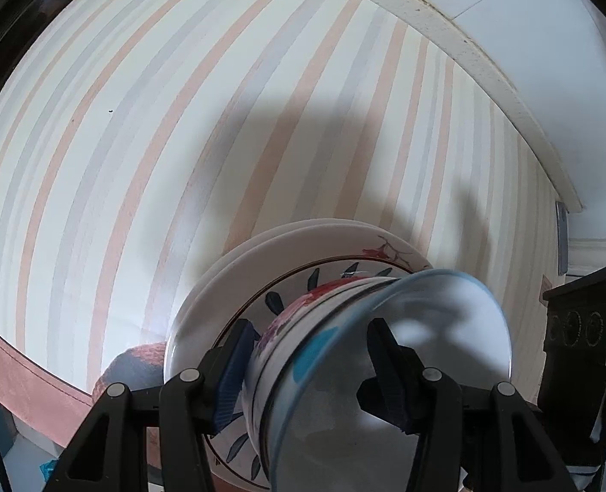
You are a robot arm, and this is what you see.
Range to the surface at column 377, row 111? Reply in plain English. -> The z-distance from the camera to the surface at column 377, row 111 is 20.7 centimeters.
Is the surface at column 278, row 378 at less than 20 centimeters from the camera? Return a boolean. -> True
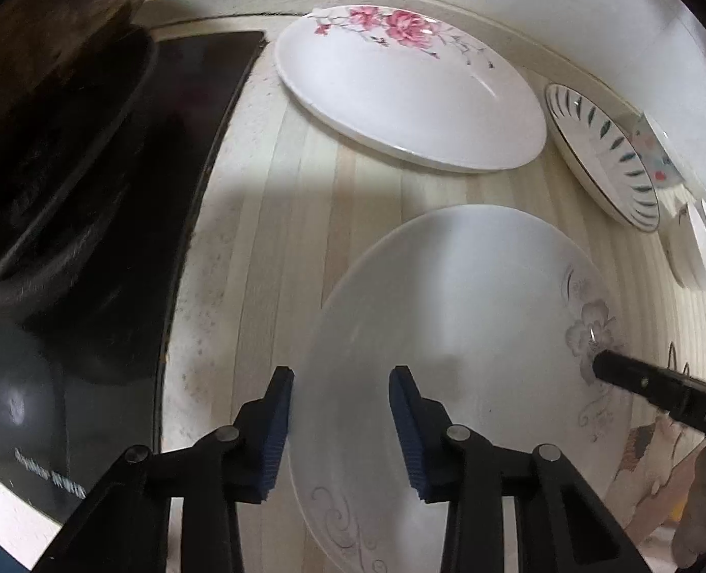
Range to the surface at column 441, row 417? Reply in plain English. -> The z-distance from the camera to the surface at column 441, row 417 is 8.3 centimeters.
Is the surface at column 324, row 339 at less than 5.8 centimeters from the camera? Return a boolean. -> False
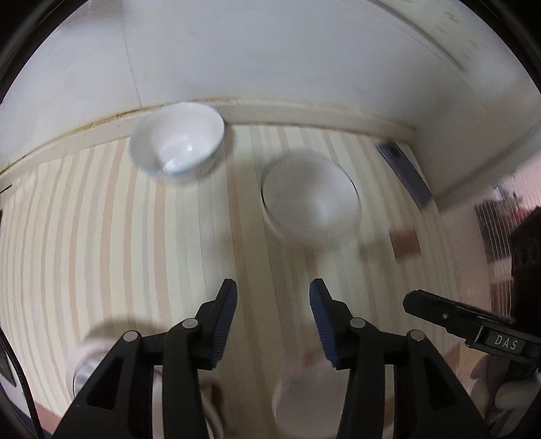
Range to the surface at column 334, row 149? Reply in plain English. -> The z-distance from the camera to the surface at column 334, row 149 is 33.3 centimeters.
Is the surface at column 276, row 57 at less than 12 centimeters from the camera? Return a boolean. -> False
